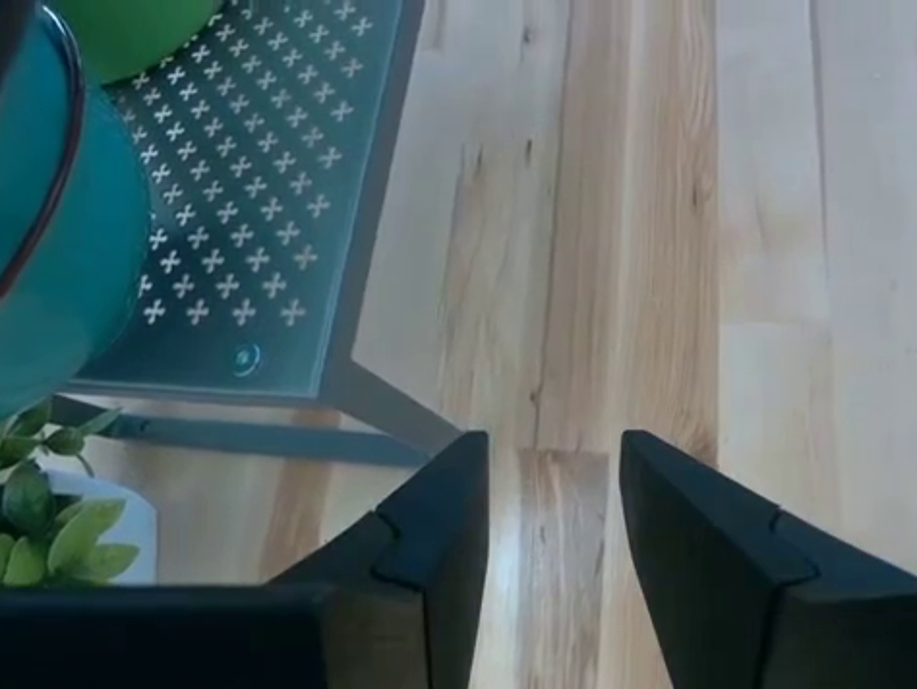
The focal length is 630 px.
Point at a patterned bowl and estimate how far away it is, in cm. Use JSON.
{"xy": [14, 221], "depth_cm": 12.1}
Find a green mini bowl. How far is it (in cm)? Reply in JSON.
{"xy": [130, 31], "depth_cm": 19.7}
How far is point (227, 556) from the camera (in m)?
0.301
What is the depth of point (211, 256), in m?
0.181
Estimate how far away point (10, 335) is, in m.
0.129
